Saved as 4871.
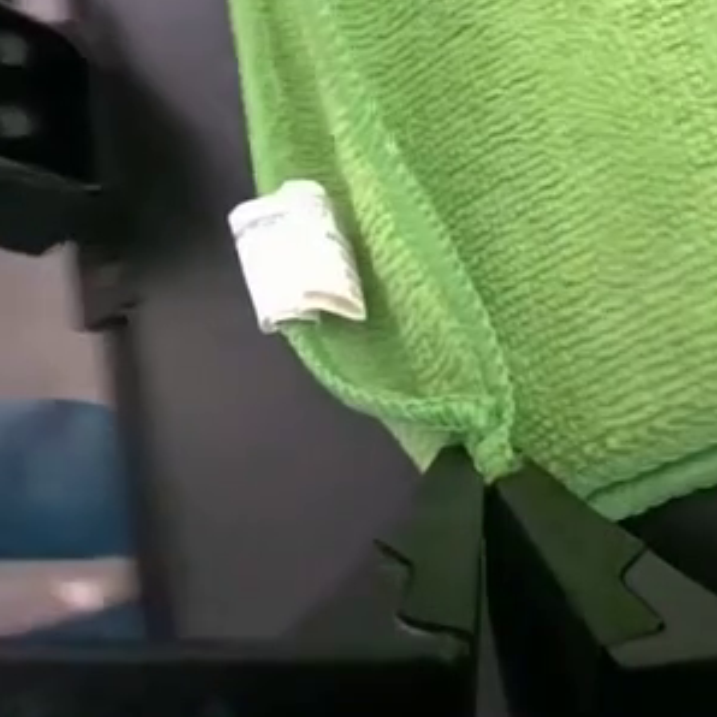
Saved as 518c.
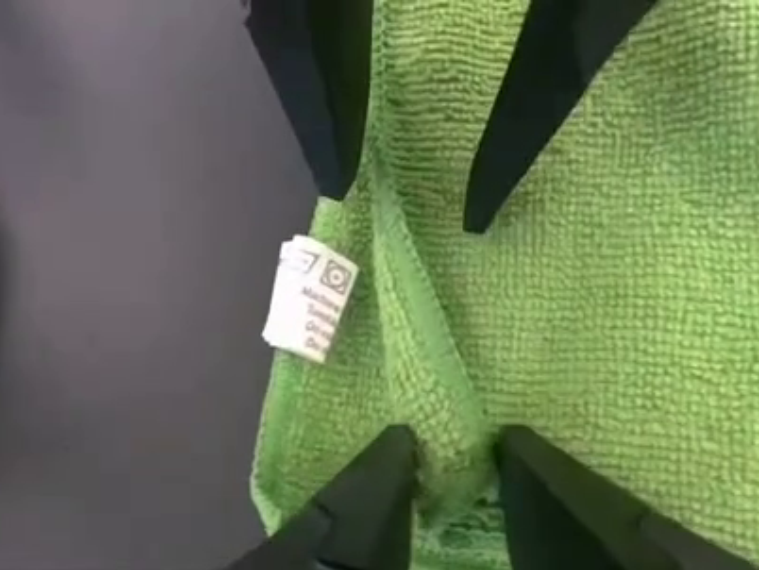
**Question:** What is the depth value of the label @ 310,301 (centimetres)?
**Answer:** around 11.8 centimetres

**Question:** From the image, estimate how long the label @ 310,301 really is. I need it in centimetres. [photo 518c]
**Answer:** around 2.2 centimetres

